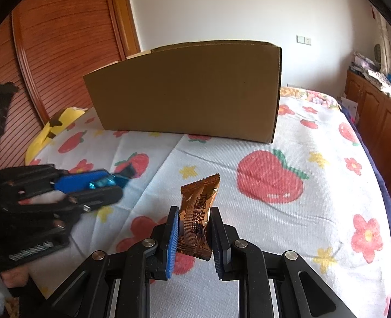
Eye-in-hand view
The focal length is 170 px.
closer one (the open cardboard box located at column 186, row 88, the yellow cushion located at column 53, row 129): open cardboard box
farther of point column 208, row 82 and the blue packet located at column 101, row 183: point column 208, row 82
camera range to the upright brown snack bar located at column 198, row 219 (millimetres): 103
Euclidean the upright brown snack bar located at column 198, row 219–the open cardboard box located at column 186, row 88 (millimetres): 149
